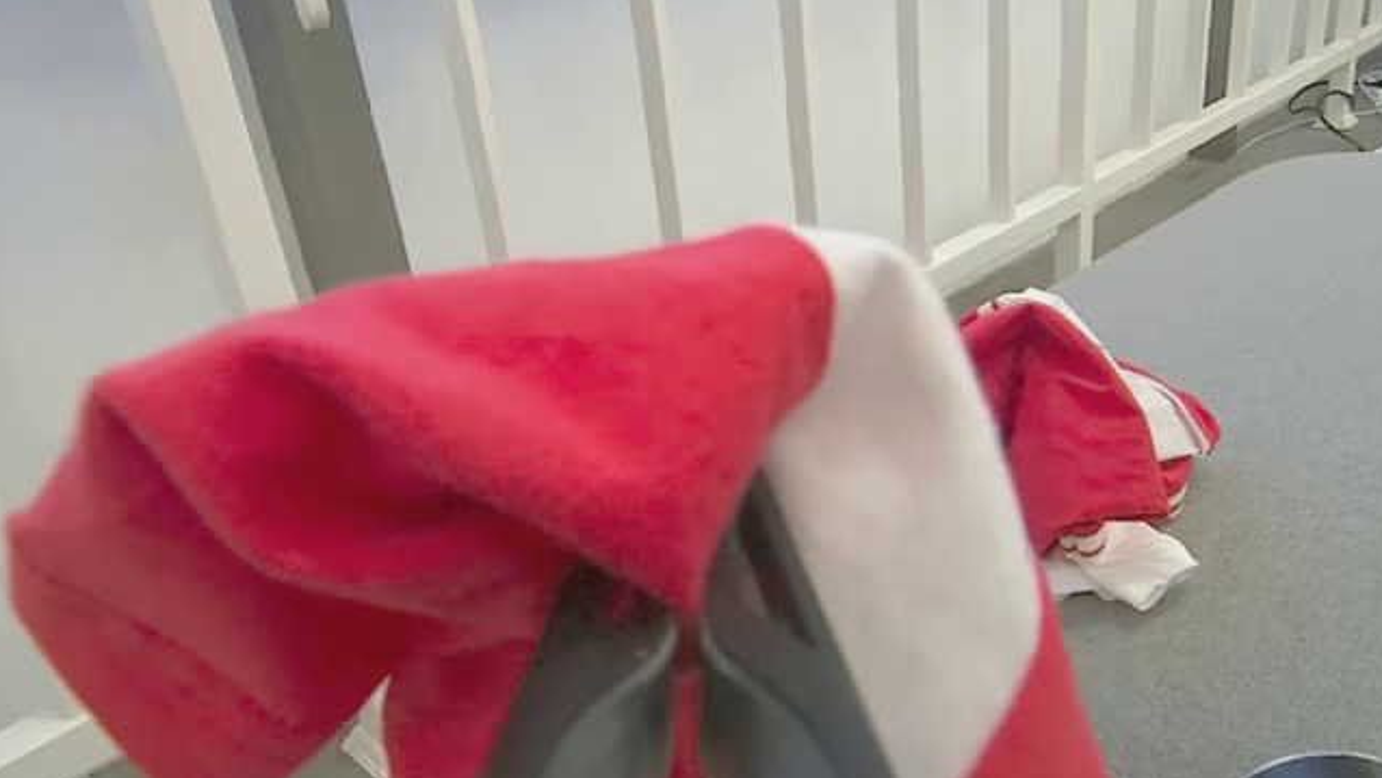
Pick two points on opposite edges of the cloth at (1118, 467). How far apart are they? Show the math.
Physical span ≈ 15.0 cm
Endpoints: (1065, 304), (1161, 596)
Apparent span = √((1161 - 1065)² + (596 - 304)²) = 307 px
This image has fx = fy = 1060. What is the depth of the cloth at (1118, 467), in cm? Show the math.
Depth = focal length × physical span / apparent span = 1060 × 15.0 / 307 = 51.8 cm
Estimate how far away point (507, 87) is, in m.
1.081
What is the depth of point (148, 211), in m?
0.900
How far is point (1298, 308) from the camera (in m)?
0.769
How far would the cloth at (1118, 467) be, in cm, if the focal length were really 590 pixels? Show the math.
Depth = focal length × physical span / apparent span = 590 × 15.0 / 307 = 28.8 cm
